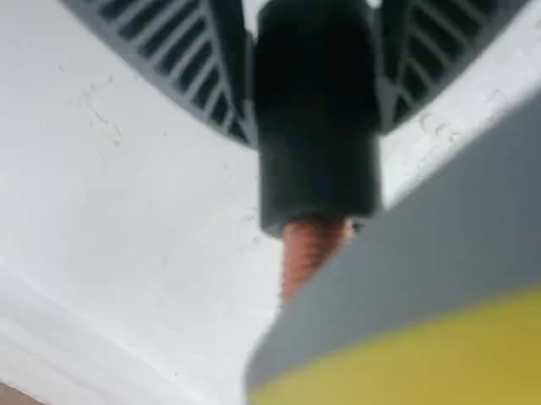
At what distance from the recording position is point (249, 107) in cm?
11.5

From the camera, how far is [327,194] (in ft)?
0.331

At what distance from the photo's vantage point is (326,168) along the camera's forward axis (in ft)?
0.332

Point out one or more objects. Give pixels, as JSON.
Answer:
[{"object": "black sleeve", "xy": [316, 169]}]

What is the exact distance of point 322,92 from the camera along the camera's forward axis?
104 mm

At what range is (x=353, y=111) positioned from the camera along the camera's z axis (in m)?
0.104

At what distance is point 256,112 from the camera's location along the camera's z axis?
0.115 metres

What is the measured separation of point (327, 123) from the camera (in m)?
0.102
